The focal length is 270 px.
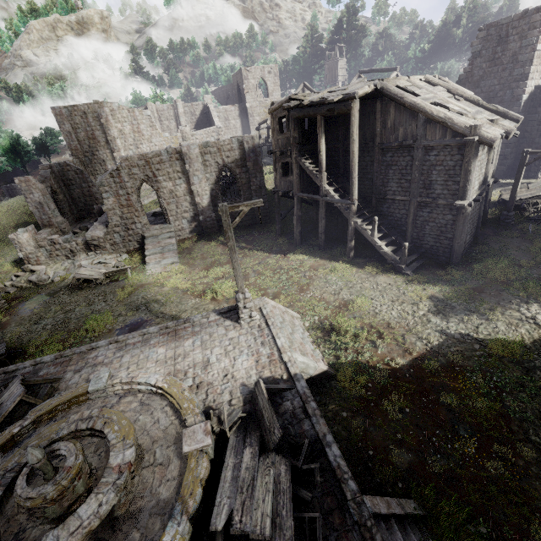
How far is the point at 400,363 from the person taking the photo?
10.0 metres

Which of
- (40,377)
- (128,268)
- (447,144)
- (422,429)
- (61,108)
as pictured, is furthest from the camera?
(61,108)

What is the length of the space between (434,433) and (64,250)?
27.0 m

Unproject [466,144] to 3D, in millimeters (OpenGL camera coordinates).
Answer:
(9213, 5949, -12734)

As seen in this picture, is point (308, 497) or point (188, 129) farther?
point (188, 129)

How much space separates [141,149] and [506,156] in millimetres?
41106

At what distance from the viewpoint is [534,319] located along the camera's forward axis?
10.8 metres

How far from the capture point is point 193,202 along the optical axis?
2361cm

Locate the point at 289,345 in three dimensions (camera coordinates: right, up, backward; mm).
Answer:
(693, -2725, -9852)

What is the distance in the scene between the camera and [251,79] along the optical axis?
136 feet

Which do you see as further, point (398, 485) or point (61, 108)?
point (61, 108)

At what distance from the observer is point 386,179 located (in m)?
16.3

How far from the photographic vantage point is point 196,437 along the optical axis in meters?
6.34

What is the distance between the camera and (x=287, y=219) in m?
25.0

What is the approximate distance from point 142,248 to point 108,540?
849 inches

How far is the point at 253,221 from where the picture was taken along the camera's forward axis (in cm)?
2577

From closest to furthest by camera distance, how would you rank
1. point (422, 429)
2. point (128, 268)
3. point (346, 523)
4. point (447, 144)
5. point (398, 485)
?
1. point (346, 523)
2. point (398, 485)
3. point (422, 429)
4. point (447, 144)
5. point (128, 268)

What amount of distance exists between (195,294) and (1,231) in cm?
2683

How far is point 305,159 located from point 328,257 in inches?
276

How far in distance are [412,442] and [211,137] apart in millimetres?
41961

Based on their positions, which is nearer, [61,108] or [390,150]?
[390,150]

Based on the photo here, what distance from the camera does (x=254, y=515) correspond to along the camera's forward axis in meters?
4.88

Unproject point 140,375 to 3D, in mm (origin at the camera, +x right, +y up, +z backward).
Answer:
(-4010, -3252, -8359)
